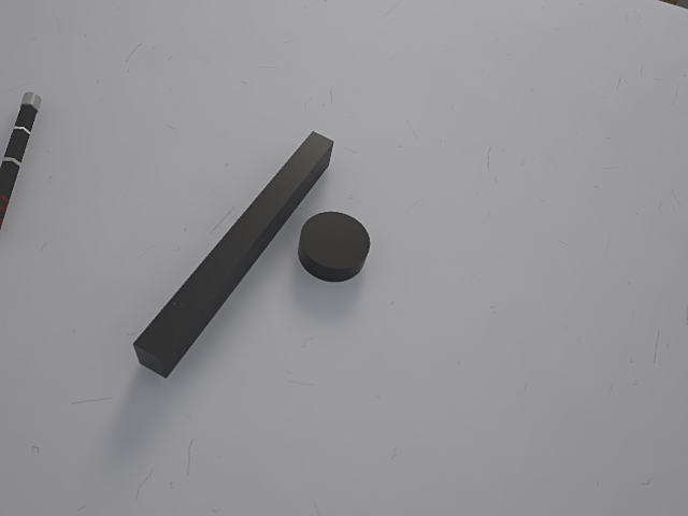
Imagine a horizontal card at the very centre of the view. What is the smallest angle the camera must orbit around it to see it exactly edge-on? 54°
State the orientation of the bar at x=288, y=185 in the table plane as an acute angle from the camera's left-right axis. 64°
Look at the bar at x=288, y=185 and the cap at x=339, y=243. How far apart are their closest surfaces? 15 mm
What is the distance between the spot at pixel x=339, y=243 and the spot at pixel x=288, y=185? 48 mm
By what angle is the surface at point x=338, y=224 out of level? 0°
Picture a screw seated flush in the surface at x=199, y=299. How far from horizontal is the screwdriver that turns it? 89°
